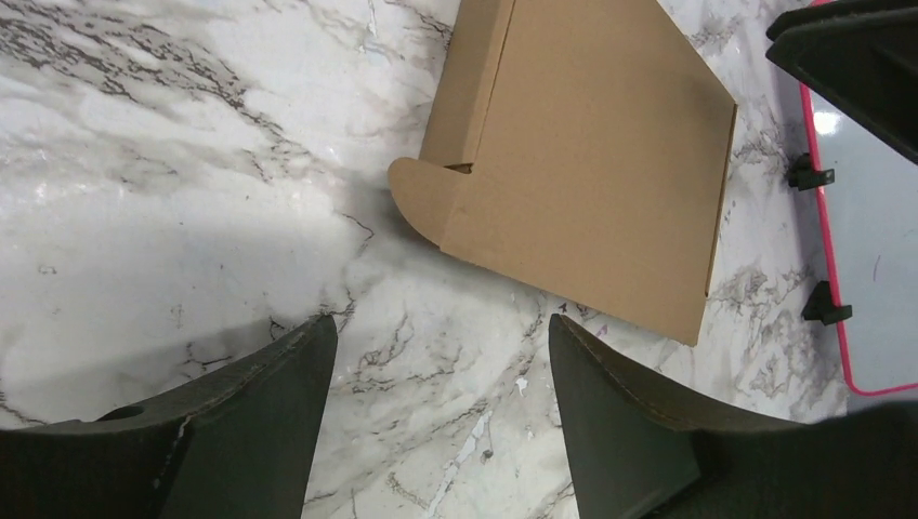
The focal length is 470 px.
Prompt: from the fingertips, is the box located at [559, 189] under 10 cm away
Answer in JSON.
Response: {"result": true}

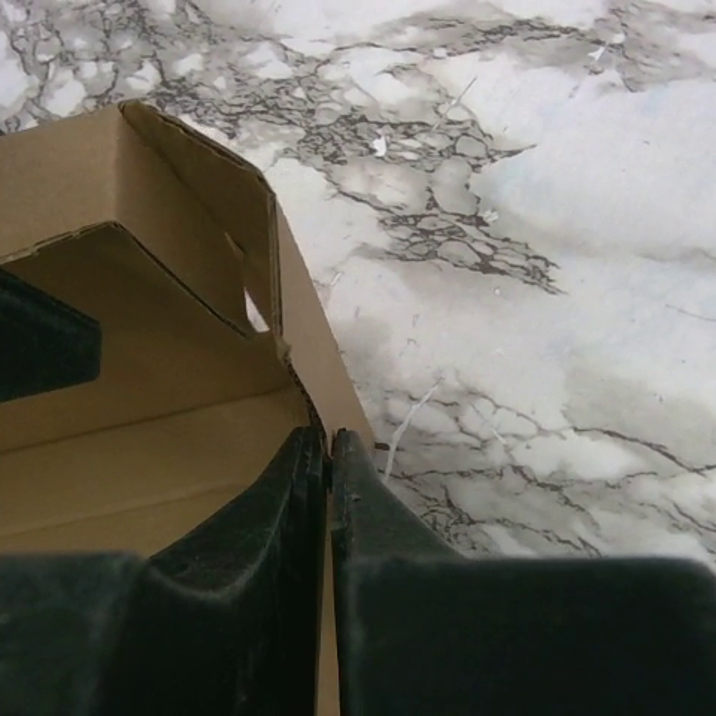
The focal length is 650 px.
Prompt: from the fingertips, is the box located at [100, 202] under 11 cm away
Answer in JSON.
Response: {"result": true}

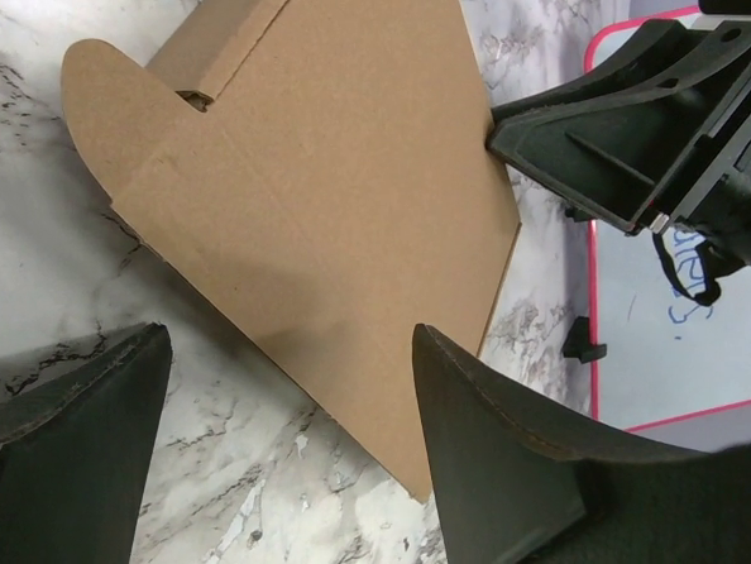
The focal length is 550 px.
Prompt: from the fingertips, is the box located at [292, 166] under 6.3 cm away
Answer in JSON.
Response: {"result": true}

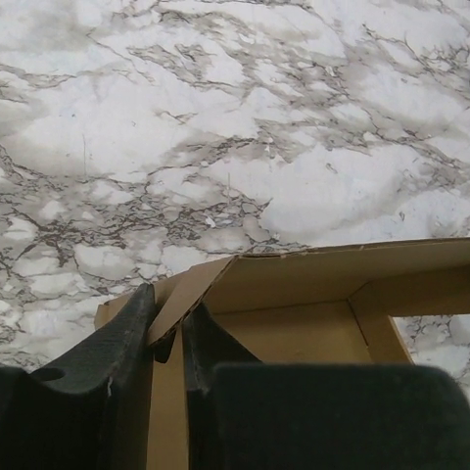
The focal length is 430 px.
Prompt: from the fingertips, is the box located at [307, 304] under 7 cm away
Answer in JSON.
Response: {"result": false}

